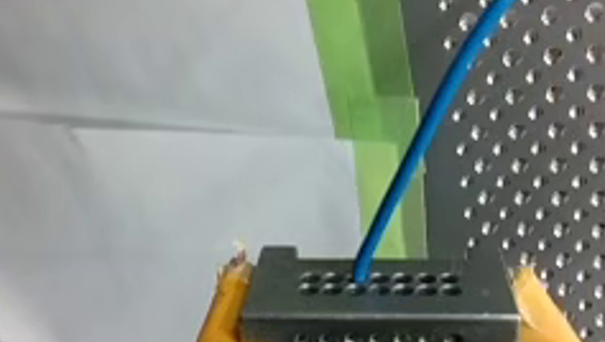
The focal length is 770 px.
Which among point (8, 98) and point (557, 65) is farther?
point (8, 98)

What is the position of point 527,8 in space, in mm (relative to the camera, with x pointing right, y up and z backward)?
(108, 78, -363)

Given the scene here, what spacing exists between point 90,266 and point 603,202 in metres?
0.369

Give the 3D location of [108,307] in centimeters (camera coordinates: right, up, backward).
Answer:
(-14.7, -10.4, -59.9)

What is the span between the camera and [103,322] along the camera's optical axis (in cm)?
61.1

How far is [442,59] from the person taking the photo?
392 mm

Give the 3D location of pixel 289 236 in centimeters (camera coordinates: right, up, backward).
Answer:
(-0.8, -4.1, -48.8)

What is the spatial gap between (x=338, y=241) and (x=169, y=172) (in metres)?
0.118

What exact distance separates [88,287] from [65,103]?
158 mm

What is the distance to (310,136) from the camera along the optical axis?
0.445 m

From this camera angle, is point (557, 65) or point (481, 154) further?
point (481, 154)

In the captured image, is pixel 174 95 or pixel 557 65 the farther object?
pixel 174 95

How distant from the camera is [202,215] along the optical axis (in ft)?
1.672

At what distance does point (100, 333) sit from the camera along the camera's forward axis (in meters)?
0.621

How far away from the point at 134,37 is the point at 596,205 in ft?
0.912

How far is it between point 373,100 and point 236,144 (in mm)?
96

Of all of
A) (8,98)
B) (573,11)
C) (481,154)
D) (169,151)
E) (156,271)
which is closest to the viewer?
(573,11)

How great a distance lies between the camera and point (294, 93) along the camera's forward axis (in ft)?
1.426

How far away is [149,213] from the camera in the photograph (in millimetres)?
528

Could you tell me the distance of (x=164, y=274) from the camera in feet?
1.823

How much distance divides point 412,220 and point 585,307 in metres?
0.112

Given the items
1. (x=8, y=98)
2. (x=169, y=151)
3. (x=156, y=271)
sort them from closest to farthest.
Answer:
(x=169, y=151)
(x=8, y=98)
(x=156, y=271)

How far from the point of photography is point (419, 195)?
434 mm
